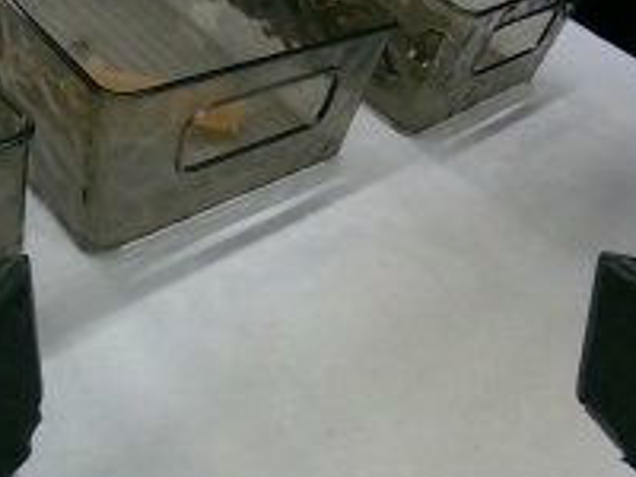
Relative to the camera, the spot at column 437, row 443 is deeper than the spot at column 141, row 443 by 36 mm.
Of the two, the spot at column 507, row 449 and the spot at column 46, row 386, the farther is the spot at column 507, row 449.
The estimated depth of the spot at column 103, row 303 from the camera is 248 mm.
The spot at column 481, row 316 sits 305 mm from the camera.
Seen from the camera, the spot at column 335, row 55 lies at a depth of 283 mm.
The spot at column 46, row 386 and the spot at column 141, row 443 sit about 37 mm from each other.
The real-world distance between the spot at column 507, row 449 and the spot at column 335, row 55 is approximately 166 mm.
